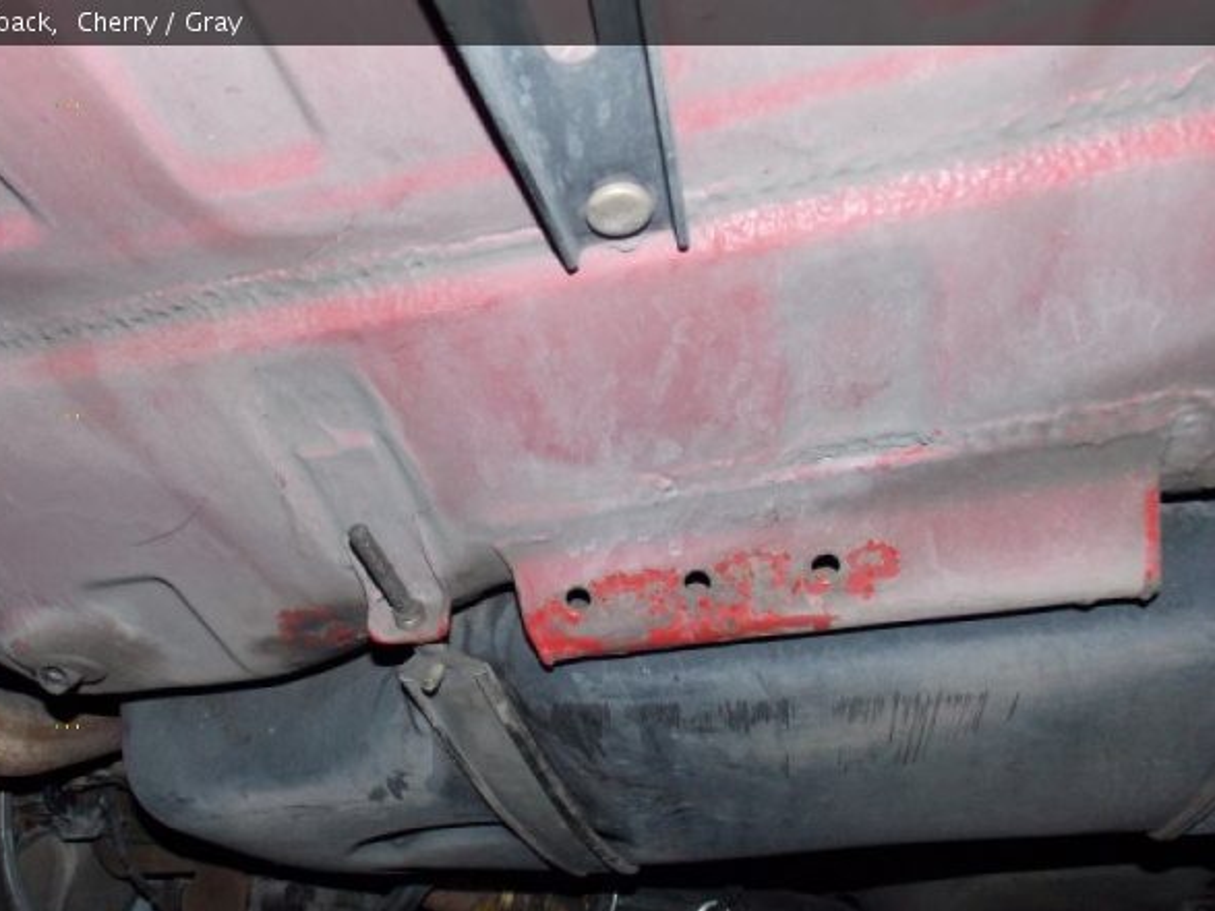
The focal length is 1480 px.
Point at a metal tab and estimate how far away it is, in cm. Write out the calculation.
Location: (506, 758)
Opposite edges: (419, 651), (595, 872)
Size in pixels = √((595 − 419)² + (872 − 651)²) = 283 px
Actual size ≈ 21.7 cm
Distance from the camera = focal length × actual size / size in pixels = 1480 × 21.7 / 283 = 113.5 cm
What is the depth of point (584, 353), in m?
0.902
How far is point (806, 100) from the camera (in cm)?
79.0
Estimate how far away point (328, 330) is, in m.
0.906
